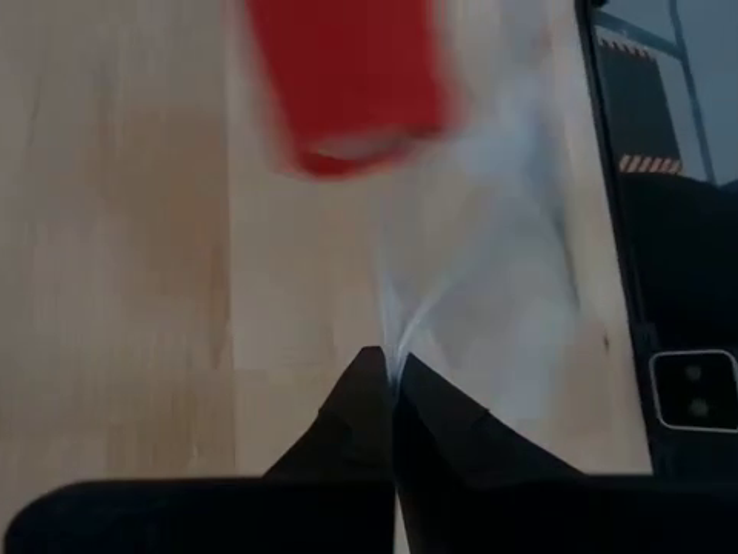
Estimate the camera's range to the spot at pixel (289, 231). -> Approx. 20.6 centimeters.
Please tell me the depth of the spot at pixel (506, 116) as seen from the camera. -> Approx. 29.3 centimeters.
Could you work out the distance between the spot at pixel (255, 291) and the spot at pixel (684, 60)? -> Approx. 278.4 centimeters.
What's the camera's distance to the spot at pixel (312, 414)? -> Approx. 19.6 centimeters.
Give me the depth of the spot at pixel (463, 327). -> Approx. 24.5 centimeters.
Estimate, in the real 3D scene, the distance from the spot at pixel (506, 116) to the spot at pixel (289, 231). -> Approx. 16.0 centimeters.
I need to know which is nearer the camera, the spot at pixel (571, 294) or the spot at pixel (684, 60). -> The spot at pixel (571, 294).
